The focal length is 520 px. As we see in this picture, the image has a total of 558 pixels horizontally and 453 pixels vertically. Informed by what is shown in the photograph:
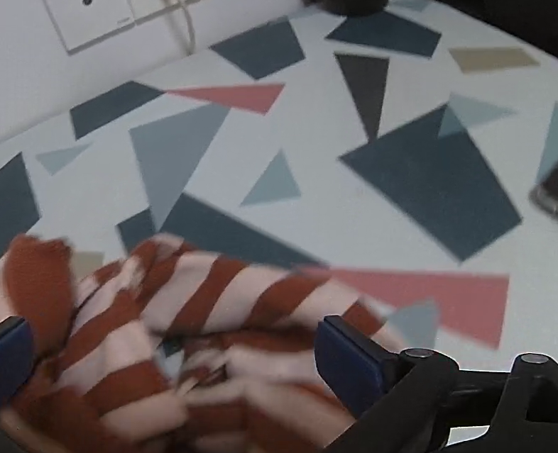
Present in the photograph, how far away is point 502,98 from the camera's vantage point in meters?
0.46

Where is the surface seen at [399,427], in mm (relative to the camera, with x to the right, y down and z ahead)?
(19, 30, 76)

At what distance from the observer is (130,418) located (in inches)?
8.51

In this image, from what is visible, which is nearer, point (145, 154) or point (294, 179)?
point (294, 179)

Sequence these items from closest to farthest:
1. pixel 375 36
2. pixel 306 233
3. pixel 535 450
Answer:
pixel 535 450 < pixel 306 233 < pixel 375 36

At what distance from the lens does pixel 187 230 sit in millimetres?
407

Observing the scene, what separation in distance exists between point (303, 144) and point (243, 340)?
0.24 meters

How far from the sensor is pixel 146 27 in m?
0.59

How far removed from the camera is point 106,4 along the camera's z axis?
551 millimetres

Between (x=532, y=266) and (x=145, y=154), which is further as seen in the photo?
(x=145, y=154)

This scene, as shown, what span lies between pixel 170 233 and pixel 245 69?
246 millimetres

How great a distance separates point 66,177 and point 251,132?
18.6 cm

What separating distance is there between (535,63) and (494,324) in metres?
0.32

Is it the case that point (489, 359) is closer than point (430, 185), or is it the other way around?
point (489, 359)

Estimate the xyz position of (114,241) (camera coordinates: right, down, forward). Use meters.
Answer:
(-0.130, 0.012, 0.413)

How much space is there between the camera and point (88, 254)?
0.41 metres

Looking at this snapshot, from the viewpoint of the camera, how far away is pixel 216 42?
64.7 centimetres

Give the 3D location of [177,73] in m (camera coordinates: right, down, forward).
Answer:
(-0.115, -0.178, 0.598)

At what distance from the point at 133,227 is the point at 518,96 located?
366 mm

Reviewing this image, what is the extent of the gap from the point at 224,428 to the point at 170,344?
65 mm

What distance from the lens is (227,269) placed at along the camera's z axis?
0.28 m

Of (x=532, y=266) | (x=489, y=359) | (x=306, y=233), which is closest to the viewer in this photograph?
(x=489, y=359)

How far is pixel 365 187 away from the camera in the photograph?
1.335ft
